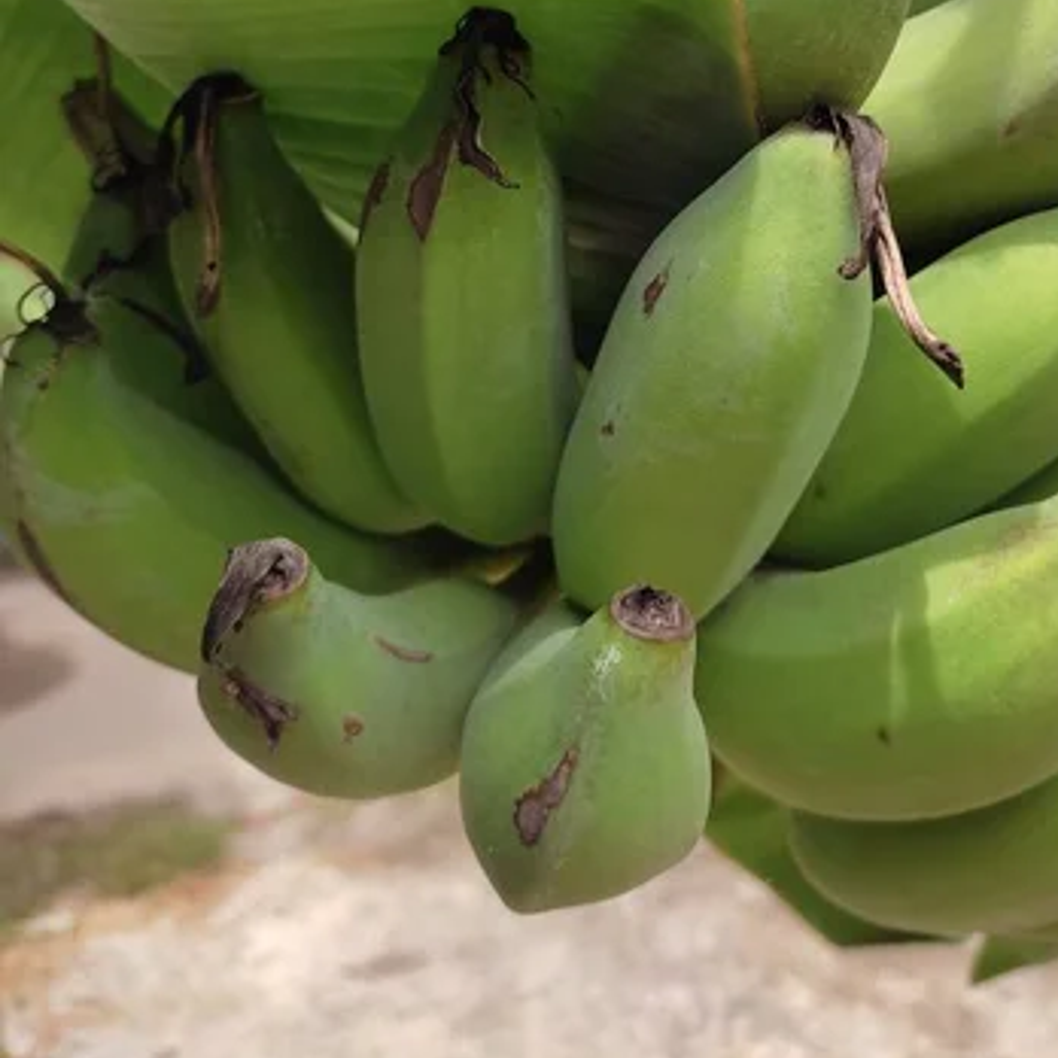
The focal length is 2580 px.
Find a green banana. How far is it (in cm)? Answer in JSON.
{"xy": [466, 296], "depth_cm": 52.5}
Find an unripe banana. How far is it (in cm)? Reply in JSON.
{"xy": [950, 652], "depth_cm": 51.3}
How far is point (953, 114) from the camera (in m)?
0.563
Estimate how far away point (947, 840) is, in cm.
57.7
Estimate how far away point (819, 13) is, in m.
0.511
